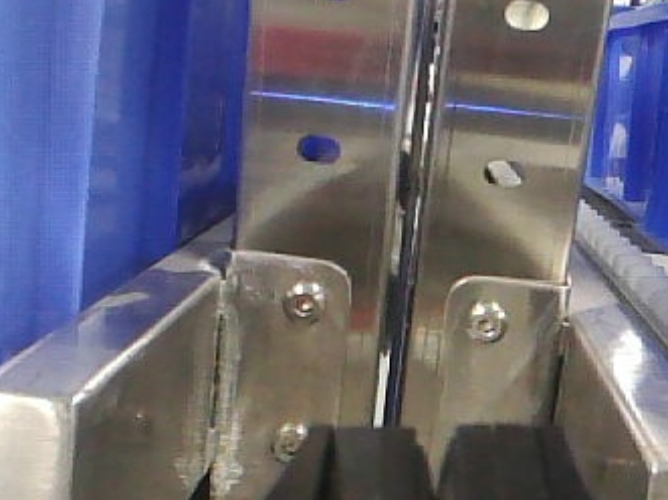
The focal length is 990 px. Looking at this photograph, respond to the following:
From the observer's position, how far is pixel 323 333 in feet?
0.966

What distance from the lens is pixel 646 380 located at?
26.8 centimetres

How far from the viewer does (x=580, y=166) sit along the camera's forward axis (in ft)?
0.935

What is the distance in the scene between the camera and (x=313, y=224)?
0.282 m

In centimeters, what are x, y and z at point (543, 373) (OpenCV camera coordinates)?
(6.5, 3.9, 30.7)

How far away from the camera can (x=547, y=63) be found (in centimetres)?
26.6

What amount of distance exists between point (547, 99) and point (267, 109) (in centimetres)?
7.6

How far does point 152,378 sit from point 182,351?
2.6 centimetres

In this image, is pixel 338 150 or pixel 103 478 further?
pixel 338 150

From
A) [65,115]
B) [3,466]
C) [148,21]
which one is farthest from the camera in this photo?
[148,21]

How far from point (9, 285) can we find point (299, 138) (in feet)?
0.270

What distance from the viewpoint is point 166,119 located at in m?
0.370

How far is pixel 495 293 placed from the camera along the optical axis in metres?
0.287

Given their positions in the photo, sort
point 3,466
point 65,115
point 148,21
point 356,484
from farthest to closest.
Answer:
point 148,21 → point 65,115 → point 3,466 → point 356,484

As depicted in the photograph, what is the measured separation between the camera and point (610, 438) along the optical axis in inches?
10.11

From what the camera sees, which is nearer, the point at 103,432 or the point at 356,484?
the point at 356,484

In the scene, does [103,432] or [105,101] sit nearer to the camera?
[103,432]

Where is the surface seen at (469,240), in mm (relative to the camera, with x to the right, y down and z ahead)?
(37, -2, 268)

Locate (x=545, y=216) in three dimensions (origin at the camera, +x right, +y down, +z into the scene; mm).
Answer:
(61, -10, 283)

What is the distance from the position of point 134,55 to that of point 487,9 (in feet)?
0.370

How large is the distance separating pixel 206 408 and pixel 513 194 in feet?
0.390

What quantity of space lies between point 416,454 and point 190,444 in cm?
21.3

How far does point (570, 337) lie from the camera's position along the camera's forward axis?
313mm
